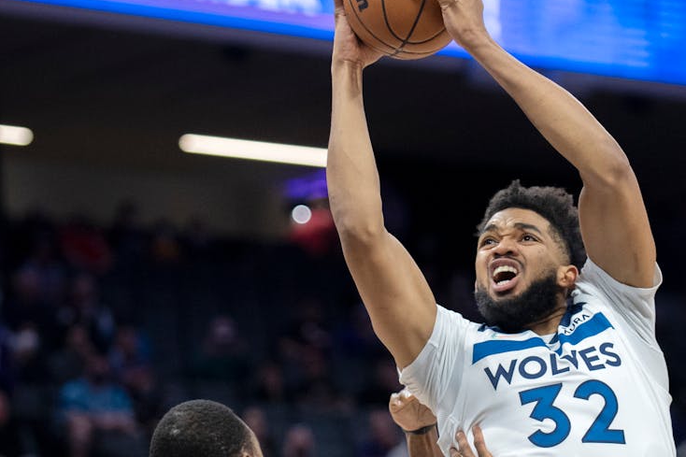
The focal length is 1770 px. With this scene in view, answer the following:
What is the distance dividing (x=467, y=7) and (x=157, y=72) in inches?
604

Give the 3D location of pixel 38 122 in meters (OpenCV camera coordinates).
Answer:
(-3.81, -1.32, 22.22)

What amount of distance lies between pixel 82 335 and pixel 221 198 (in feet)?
34.6

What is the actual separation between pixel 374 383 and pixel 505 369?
12251 millimetres

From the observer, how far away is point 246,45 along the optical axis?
18.3 metres

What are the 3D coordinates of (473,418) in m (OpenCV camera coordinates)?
(0.36, 0.52, 4.86)

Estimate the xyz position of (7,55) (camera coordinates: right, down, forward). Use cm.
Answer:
(-364, -187, 1927)

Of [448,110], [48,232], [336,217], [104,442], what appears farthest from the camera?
[448,110]

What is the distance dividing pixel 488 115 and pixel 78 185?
6.41 m

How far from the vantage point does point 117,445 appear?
14.3m

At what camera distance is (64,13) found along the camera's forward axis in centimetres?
1719

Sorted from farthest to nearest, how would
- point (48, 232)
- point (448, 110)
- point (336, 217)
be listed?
point (448, 110) > point (48, 232) > point (336, 217)

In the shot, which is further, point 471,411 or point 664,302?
point 664,302

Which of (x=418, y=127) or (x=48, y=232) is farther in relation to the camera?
(x=418, y=127)

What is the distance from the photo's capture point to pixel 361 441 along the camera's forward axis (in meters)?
15.4

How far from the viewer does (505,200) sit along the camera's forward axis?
16.5 ft

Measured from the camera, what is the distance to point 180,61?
19.5 metres

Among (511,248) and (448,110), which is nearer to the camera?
(511,248)

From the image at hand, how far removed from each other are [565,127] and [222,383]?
1163 cm

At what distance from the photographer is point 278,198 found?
25.0 metres

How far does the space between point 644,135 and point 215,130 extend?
18.1 ft

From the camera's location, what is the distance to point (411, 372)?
4886 mm

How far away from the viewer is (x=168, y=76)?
66.1 ft
